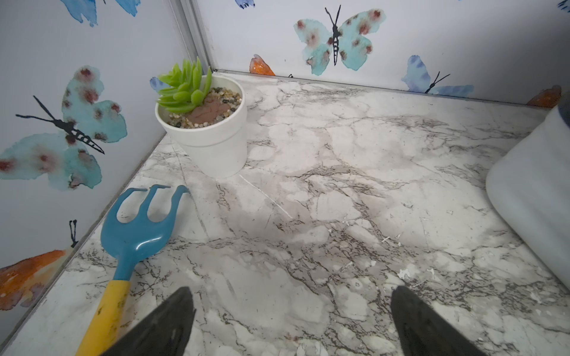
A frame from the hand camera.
From the viewpoint of this shot, is the point at (493, 202) under 0.1 m away?
no
Give the depth of the point at (340, 109) relative to the camera. Reply in plain English.
It's 0.342 m away.
From this vantage point, how far off is the point at (205, 176)? Reply in plain English.
The depth is 0.264 m.
Is the point at (117, 189) nearer to the camera than the point at (258, 70), or the other way round? Reply in plain English.
The point at (117, 189) is the nearer one.
what is distance of the point at (342, 236) to the camera
Reply in plain English.
Approximately 0.218 m.
